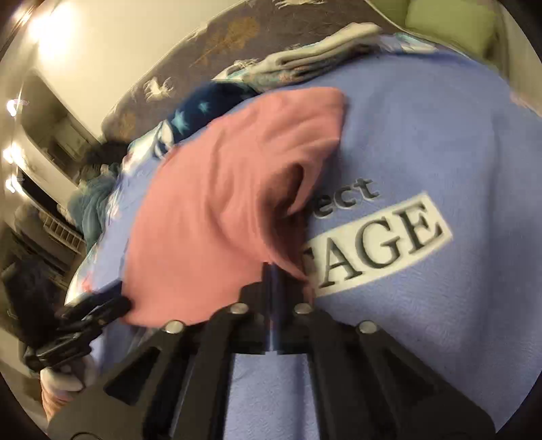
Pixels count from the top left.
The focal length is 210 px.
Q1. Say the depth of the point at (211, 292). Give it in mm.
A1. 128 millimetres

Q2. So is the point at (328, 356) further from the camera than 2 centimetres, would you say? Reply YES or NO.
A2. YES

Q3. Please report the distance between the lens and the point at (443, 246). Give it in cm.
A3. 7.5 centimetres

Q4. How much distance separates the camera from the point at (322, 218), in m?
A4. 0.124 metres

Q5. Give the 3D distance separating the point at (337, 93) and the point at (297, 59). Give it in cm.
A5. 12.3 centimetres

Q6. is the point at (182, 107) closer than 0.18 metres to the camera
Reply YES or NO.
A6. NO

